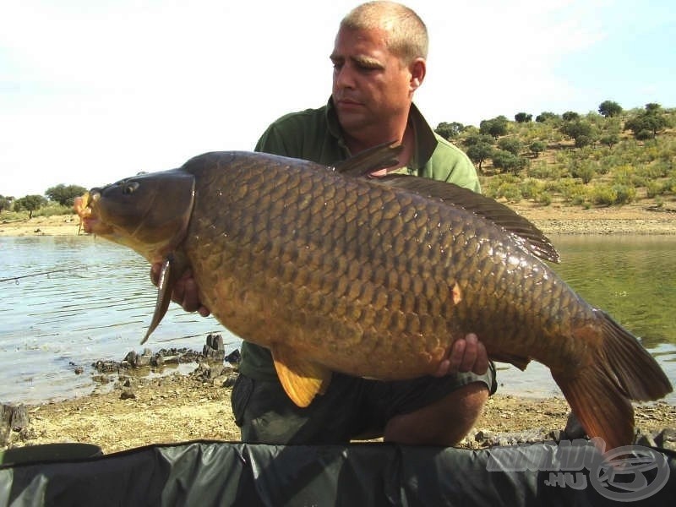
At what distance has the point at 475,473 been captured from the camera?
2336 mm

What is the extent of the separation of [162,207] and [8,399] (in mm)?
3726

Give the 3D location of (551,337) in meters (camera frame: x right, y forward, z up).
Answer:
(0.57, 1.88, -0.22)

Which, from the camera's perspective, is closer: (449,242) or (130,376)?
(449,242)

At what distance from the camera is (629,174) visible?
23797 millimetres

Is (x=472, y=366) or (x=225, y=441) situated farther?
(x=225, y=441)

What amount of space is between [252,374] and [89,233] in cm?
84

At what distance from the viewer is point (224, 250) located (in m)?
1.85

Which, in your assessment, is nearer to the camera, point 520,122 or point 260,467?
point 260,467

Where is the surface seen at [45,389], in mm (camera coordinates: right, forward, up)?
(-2168, 5195, -1010)

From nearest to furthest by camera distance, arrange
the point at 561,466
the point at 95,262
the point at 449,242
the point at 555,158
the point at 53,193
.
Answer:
the point at 449,242
the point at 561,466
the point at 95,262
the point at 555,158
the point at 53,193

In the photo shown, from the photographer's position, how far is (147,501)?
2328mm

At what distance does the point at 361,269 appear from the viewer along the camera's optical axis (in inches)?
71.7

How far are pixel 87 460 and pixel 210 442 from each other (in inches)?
15.9

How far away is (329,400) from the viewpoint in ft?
8.21

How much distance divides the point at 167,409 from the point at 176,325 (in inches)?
132

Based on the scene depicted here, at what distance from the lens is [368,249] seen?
72.4 inches

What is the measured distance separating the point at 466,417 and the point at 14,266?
15.4m

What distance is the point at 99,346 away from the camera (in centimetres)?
669

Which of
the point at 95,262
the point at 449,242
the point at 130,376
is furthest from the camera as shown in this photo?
the point at 95,262

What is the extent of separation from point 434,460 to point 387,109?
48.3 inches

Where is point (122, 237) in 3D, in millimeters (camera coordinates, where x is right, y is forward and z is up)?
(-615, 1999, 45)

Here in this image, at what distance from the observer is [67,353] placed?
21.0 feet
